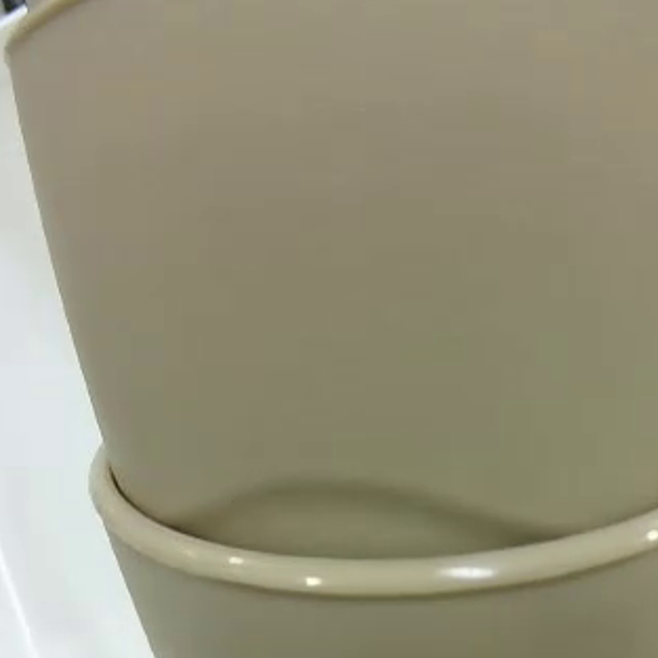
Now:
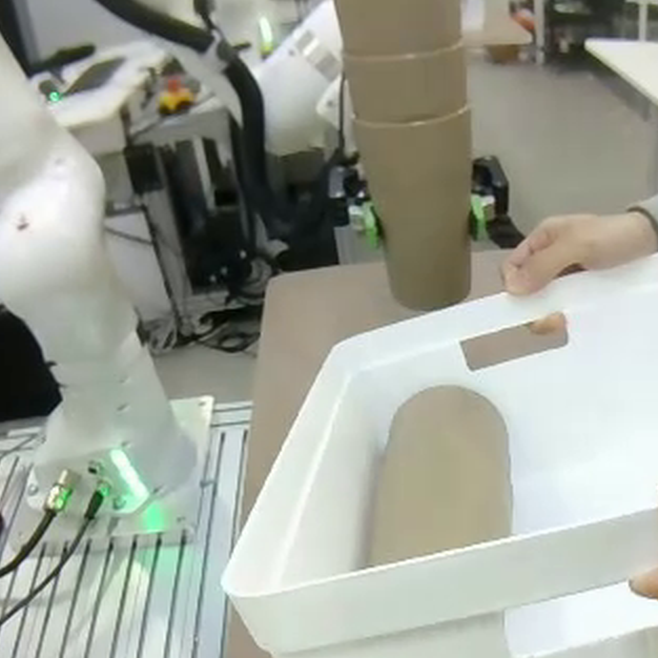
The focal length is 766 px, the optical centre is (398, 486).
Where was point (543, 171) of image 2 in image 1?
out of view
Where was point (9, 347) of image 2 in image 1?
out of view
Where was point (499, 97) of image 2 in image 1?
out of view
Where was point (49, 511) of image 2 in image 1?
out of view
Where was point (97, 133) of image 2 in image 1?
out of view
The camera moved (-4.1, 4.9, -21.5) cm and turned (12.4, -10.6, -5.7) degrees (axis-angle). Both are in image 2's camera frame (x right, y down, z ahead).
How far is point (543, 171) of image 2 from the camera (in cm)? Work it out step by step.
Match in image 1: out of view, so can't triangulate
Estimated depth ≈ 309.5 cm
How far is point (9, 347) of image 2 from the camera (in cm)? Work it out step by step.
Match in image 1: out of view, so can't triangulate
Estimated depth ≈ 204.7 cm
